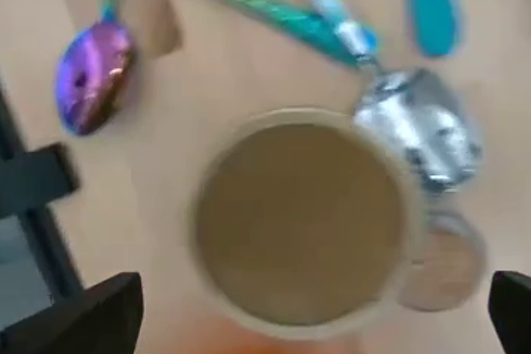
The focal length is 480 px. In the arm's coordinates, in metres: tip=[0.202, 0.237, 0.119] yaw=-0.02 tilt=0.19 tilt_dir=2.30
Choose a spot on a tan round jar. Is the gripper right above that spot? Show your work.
Tan round jar: at (304, 220)
Going straight down, the gripper lands at: (316, 275)
Gap right in the picture ≈ -0.003 m
Gap up in the picture ≈ 0.014 m
Picture right, in the arm's axes = (cos(yaw), sin(yaw)) = (cos(-0.02), sin(-0.02)) = (1.000, -0.020)
Picture up, in the arm's axes = (-sin(yaw), cos(yaw)) = (0.020, 1.000)
Move = gap right · picture right + gap up · picture up = -0.003 · (1.000, -0.020) + 0.014 · (0.020, 1.000) = (-0.003, 0.014) m
Target = tip + move = (0.202, 0.237) + (-0.003, 0.014) = (0.199, 0.251) m
Distance to move = √((-0.003)² + 0.014²) = 0.014 m
Lined up (within 0.02 m)? 0.014 < 0.02, so yes
